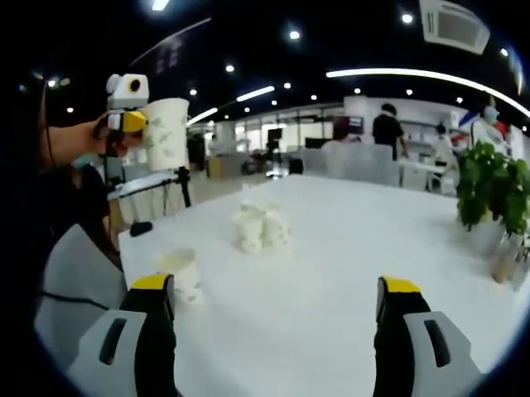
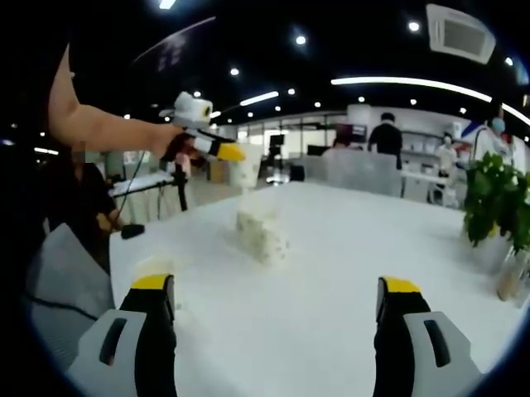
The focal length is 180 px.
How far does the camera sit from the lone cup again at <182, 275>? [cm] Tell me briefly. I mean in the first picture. Approximately 20.1cm.
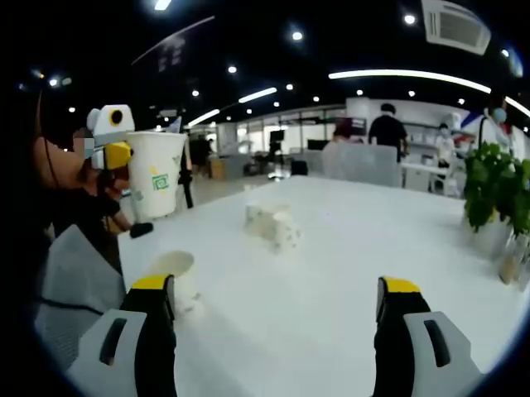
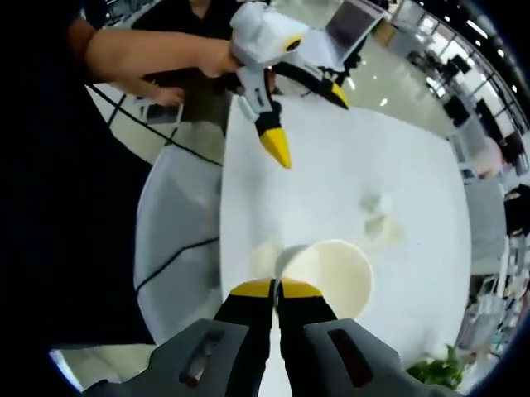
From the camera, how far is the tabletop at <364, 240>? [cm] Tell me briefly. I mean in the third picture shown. It's roughly 39.5cm from the lens.
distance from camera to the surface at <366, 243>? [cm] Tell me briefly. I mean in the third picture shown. Looks like 37.8cm.
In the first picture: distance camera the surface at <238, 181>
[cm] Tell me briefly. I'd estimate 484.6cm.
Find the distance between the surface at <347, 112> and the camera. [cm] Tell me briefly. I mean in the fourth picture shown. Depth: 51.3cm.
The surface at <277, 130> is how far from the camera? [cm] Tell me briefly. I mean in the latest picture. I'd say 17.8cm.
